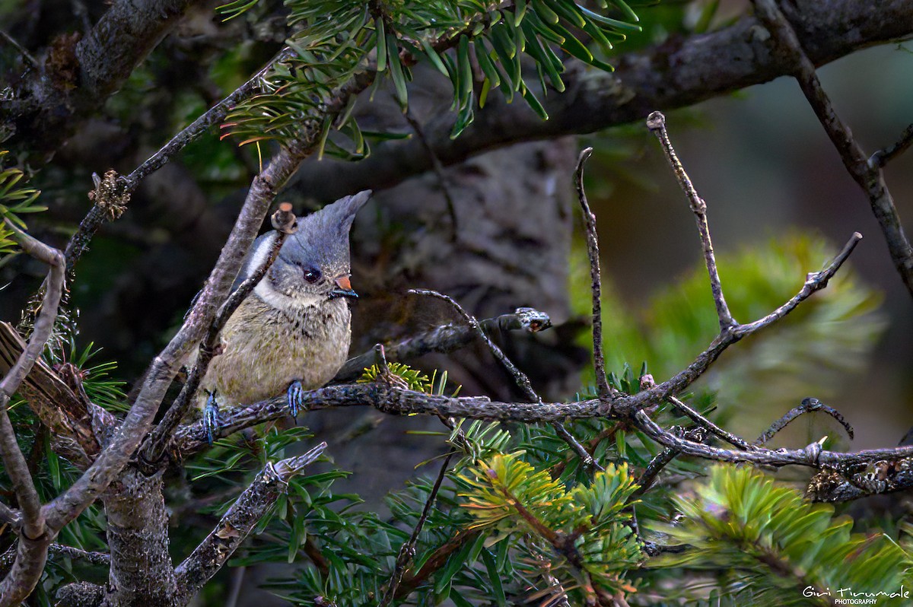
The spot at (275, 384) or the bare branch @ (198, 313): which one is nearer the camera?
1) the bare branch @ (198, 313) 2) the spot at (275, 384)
1
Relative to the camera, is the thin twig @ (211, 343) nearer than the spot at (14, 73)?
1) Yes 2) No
1
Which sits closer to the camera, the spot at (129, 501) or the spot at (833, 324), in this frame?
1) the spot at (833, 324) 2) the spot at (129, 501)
2
